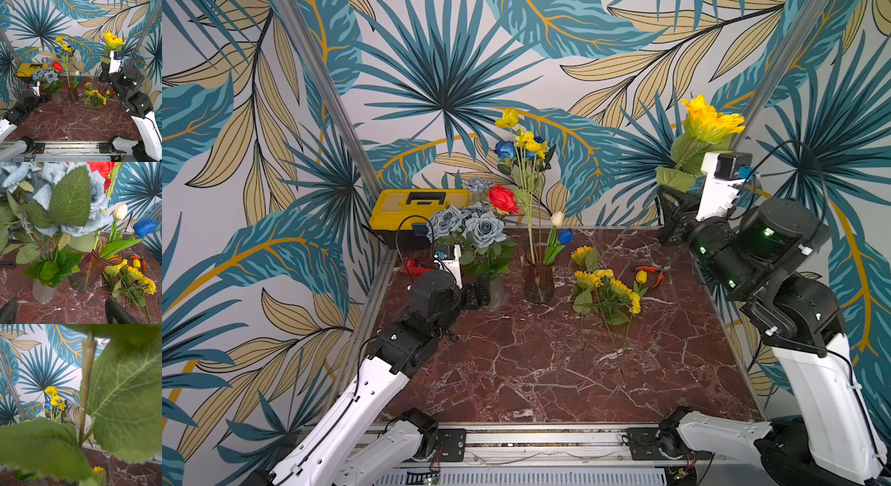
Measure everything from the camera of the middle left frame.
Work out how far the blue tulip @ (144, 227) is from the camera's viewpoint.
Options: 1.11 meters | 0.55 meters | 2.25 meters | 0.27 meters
0.27 meters
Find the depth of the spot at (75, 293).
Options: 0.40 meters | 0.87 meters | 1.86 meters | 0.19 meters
0.40 meters
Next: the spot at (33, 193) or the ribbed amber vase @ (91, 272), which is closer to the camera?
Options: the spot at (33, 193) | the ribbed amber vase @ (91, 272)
the spot at (33, 193)
